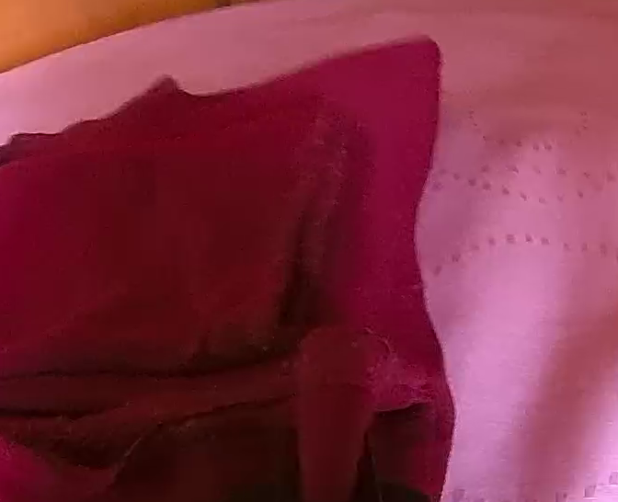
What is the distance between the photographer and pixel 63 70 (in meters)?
0.554

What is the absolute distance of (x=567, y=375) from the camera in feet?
0.591

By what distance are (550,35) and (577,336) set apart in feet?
0.913

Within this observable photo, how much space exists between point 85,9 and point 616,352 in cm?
62.8

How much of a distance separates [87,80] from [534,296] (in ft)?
1.523

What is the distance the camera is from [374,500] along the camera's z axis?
90 mm

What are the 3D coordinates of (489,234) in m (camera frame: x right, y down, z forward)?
(0.075, -0.007, 0.231)

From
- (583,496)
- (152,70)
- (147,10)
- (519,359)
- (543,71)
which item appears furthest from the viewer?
(147,10)

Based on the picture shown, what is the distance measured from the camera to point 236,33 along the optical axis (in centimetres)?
49.0

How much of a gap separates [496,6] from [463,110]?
18.9 cm

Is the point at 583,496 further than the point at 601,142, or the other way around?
the point at 601,142

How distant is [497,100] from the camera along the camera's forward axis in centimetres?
30.9

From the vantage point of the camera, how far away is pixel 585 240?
217mm

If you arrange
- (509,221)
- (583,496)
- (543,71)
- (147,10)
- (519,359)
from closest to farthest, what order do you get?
(583,496), (519,359), (509,221), (543,71), (147,10)

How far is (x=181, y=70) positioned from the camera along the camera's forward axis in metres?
0.463

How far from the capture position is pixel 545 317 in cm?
19.8

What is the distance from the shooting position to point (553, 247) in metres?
0.218

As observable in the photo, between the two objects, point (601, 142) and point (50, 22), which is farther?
point (50, 22)

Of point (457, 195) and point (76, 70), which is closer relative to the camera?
point (457, 195)

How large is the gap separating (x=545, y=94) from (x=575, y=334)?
0.174 metres

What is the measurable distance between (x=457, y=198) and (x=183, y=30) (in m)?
0.394

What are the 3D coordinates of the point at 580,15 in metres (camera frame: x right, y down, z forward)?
(0.217, -0.195, 0.398)

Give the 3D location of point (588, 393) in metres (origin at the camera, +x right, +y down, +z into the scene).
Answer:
(0.095, 0.047, 0.174)
